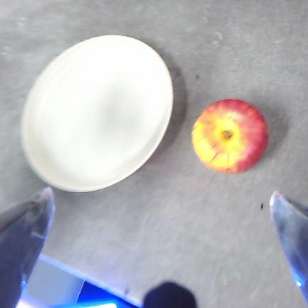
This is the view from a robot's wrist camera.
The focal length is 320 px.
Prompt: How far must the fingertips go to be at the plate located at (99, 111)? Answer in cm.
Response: 29.6 centimeters

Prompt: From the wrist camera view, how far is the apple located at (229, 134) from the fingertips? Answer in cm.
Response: 16.7 centimeters

